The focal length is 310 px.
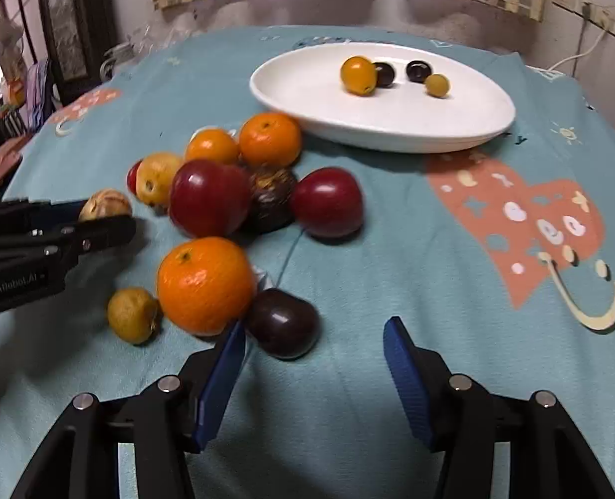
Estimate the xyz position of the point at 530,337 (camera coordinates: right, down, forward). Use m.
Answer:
(0.111, 0.044, 0.118)

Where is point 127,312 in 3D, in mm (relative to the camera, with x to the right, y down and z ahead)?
(-87, 30, 127)

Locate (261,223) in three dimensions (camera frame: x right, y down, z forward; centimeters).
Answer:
(-2.6, -1.5, 16.9)

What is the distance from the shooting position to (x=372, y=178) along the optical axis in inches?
7.85

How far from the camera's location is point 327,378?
121 mm

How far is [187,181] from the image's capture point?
134 millimetres

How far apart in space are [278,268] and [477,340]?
0.11 meters

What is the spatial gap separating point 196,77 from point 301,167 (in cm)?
28.6

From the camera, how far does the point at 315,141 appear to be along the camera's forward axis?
9.07 inches

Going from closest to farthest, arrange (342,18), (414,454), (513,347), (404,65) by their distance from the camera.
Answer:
(414,454) → (513,347) → (404,65) → (342,18)

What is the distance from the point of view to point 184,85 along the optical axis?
35.0 centimetres

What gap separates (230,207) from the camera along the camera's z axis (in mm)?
139

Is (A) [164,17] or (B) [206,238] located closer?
(B) [206,238]

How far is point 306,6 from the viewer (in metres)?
0.84

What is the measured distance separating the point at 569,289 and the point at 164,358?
22.4 cm

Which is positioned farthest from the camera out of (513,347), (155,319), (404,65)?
(404,65)

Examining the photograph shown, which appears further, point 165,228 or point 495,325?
point 165,228

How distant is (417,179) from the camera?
200 mm

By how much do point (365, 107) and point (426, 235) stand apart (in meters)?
0.16

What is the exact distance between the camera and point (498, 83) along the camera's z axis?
1.036 ft

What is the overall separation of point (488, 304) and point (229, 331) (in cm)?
12.3

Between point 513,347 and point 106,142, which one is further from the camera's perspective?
point 106,142

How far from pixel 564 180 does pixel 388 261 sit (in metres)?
0.19
